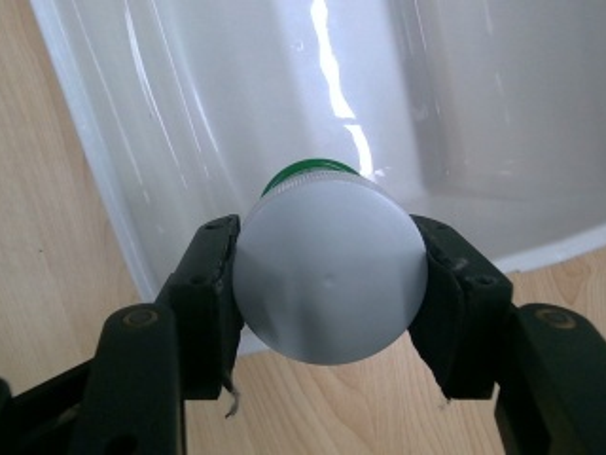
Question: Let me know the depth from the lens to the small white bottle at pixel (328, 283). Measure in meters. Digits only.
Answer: 0.088

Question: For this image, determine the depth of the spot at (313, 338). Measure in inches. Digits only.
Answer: 3.6

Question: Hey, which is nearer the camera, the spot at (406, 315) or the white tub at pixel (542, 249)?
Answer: spot at (406, 315)

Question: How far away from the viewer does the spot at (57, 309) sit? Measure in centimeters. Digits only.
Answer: 25.9

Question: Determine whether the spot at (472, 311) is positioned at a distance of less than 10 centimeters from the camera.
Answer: Yes.

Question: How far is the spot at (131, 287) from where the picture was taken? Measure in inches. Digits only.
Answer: 10.3

